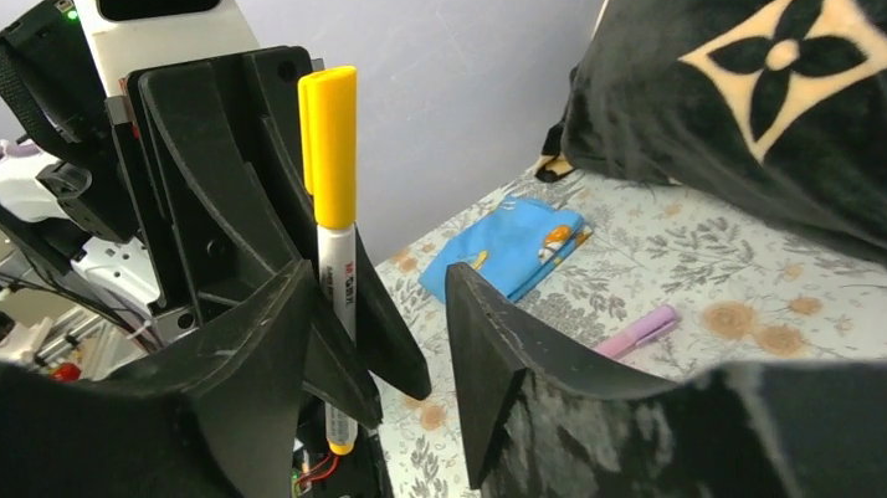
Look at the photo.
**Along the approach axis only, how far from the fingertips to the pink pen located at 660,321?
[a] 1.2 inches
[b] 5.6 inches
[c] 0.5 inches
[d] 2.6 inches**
b

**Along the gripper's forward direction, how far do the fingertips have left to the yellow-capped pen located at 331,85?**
0.5 inches.

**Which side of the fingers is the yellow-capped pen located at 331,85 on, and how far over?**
Left 0.4 inches.

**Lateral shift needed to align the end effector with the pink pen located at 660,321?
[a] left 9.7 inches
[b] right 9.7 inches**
b

